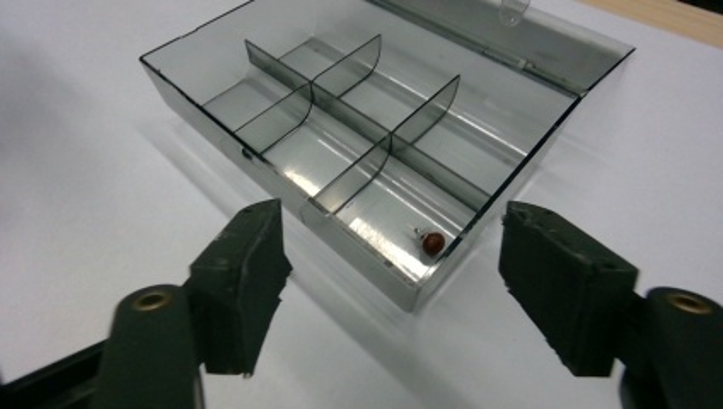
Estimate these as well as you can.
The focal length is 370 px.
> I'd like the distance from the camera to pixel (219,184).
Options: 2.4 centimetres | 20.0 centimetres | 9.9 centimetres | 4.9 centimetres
20.0 centimetres
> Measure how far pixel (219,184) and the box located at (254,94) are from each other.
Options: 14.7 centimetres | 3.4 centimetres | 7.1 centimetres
7.1 centimetres
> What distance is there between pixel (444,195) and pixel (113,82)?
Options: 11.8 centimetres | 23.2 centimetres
23.2 centimetres
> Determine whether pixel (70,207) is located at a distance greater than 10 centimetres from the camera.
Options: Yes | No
Yes
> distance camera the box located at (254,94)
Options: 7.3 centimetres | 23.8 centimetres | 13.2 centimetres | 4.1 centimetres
23.8 centimetres
